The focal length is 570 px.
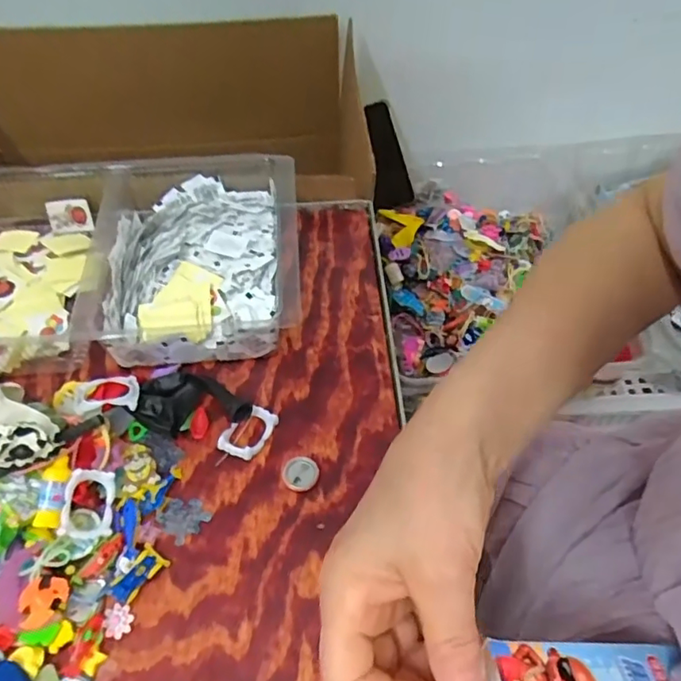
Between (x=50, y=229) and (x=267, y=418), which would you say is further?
(x=50, y=229)

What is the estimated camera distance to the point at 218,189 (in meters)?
0.529

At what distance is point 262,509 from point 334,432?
74mm

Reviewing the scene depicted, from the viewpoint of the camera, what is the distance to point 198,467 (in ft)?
1.309

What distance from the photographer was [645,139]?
91.7cm

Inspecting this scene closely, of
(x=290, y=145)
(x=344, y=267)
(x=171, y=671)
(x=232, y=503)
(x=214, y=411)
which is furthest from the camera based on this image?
(x=290, y=145)

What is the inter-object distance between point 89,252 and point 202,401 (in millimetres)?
183

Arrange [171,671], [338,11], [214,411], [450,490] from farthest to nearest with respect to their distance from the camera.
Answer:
[338,11]
[214,411]
[171,671]
[450,490]

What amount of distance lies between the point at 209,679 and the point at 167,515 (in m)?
0.102

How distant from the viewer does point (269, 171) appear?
52.2cm

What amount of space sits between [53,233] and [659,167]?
3.003 ft

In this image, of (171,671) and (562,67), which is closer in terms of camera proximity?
(171,671)

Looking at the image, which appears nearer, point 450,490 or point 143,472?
point 450,490

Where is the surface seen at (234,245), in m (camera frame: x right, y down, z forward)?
(-0.087, -0.078, 0.465)

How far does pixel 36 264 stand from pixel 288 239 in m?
0.227

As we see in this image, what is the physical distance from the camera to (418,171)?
0.906m

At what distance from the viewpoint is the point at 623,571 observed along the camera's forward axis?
0.307 m

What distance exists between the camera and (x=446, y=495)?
22.7 centimetres

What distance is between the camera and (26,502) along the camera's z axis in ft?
1.163

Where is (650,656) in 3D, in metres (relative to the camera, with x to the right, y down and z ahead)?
(0.140, 0.143, 0.256)

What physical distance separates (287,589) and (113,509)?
0.411 feet

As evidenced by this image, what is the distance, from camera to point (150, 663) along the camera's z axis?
323 mm

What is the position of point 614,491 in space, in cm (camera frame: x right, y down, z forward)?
(18.0, 9.9, 37.1)
